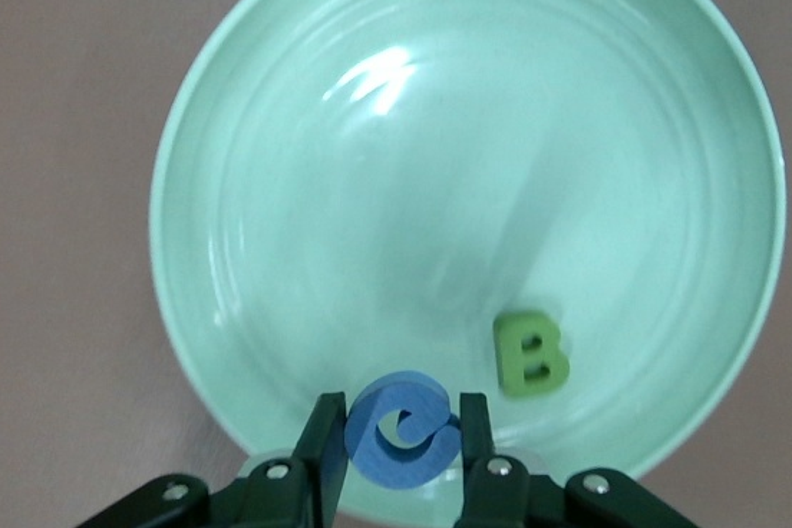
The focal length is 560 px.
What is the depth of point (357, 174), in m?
0.186
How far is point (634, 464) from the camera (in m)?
0.190
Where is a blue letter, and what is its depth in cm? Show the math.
Position in the image: (399, 431)
Endpoints: (381, 378), (419, 485)
Apparent size = sqrt((419 - 381)**2 + (485 - 378)**2) = 114 px
Physical size ~ 3.2 cm
Depth = focal length * physical size / apparent size = 560 * 3.2 / 114 = 15.7 cm
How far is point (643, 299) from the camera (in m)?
0.203
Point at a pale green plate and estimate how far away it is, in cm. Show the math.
Position in the image: (264, 132)
Endpoints: (154, 172), (785, 201)
Apparent size = sqrt((785 - 154)**2 + (201 - 172)**2) = 632 px
Physical size ~ 19.3 cm
Depth = focal length * physical size / apparent size = 560 * 19.3 / 632 = 17.1 cm
